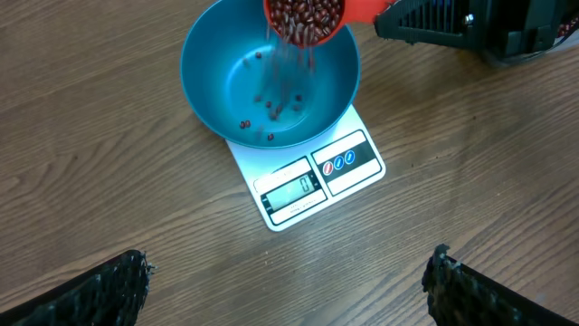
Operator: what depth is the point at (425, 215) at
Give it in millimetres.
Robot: Approximately 346 mm.
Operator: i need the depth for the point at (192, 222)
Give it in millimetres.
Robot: Approximately 338 mm.
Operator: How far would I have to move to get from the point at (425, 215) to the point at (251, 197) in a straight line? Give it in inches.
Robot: Approximately 8.1 in.
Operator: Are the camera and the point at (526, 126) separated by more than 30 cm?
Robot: Yes.
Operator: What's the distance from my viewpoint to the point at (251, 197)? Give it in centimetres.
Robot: Approximately 34.6 cm.
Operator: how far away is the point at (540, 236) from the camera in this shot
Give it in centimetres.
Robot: Approximately 34.4 cm.
